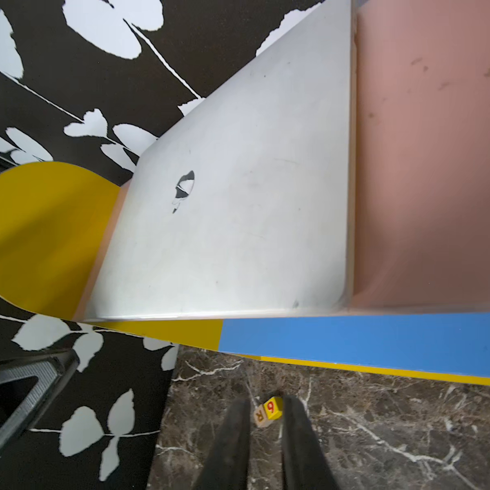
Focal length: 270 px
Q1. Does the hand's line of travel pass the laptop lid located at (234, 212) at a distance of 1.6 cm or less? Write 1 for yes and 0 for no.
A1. 0

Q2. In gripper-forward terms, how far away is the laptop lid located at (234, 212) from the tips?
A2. About 11.2 cm.

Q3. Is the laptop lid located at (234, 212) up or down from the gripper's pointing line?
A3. Up.

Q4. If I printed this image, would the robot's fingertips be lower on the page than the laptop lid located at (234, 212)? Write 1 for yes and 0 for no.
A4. 1.

